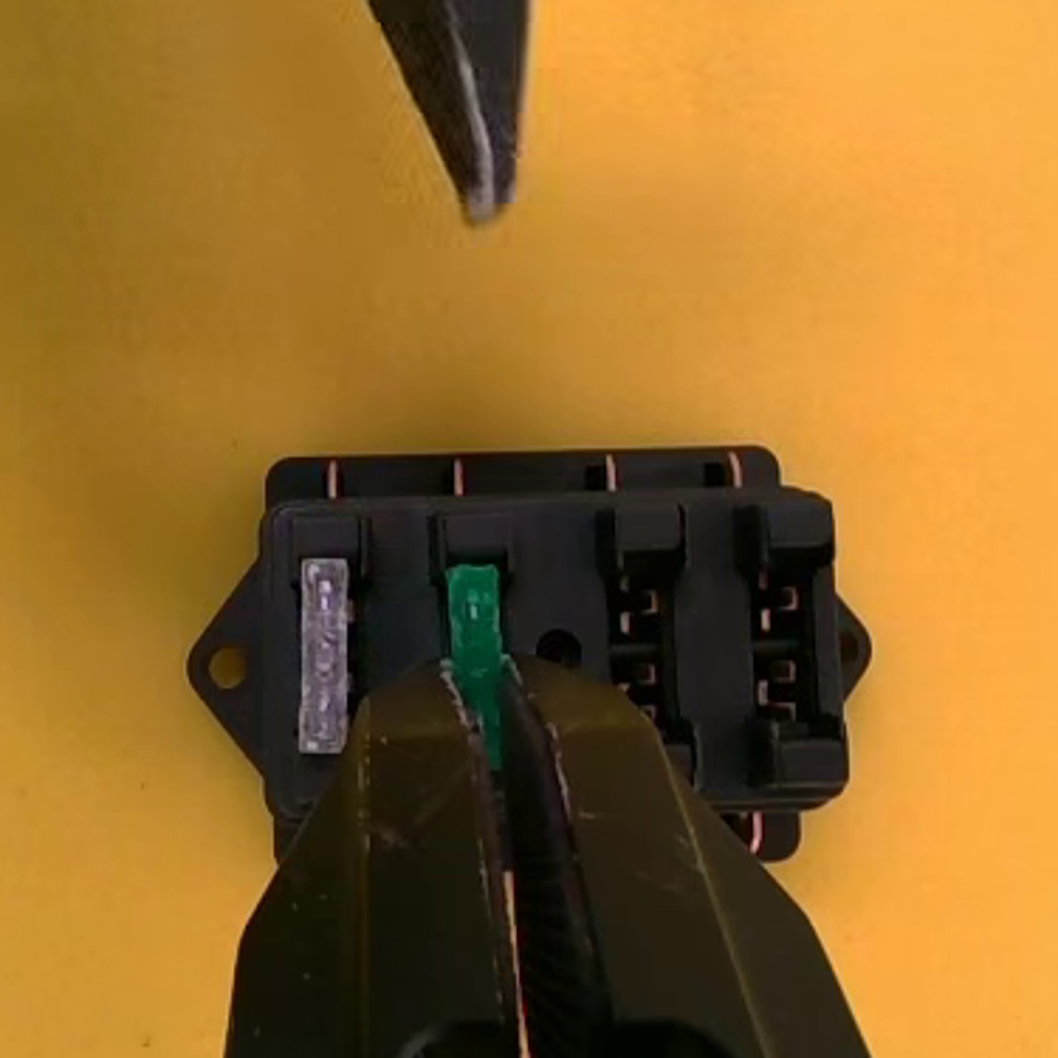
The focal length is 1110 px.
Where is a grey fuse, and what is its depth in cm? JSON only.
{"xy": [325, 653], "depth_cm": 11.2}
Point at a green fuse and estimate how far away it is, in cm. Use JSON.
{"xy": [466, 619], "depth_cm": 10.7}
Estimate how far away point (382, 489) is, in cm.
13.7
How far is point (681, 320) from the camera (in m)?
0.14
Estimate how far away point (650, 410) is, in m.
0.14
